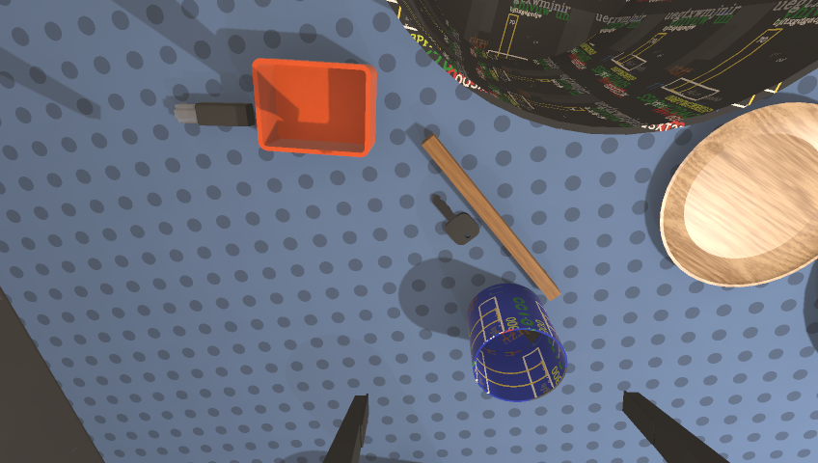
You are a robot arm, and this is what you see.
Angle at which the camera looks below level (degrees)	67
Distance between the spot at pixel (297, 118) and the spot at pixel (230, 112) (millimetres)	43
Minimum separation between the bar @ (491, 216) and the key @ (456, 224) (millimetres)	7
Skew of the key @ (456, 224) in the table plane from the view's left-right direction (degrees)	49
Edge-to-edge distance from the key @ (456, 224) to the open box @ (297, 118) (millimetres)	56
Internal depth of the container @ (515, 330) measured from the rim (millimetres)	52
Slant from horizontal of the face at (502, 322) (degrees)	89
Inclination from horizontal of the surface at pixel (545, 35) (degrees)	0
